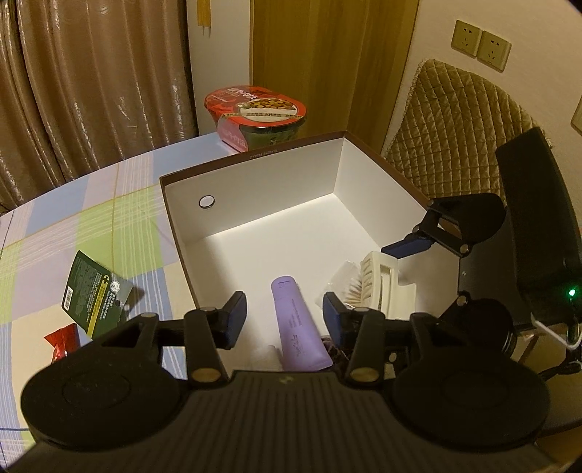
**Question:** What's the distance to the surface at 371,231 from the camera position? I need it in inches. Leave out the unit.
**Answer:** 14.8

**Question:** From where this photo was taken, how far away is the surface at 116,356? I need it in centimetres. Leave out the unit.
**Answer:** 5.9

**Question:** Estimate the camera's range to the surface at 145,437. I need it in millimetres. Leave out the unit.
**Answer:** 36

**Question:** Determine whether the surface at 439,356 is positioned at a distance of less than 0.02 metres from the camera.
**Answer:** nope

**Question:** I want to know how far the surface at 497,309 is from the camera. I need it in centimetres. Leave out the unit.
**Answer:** 11.9

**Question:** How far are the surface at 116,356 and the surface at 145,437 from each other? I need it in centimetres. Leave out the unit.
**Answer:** 3.1

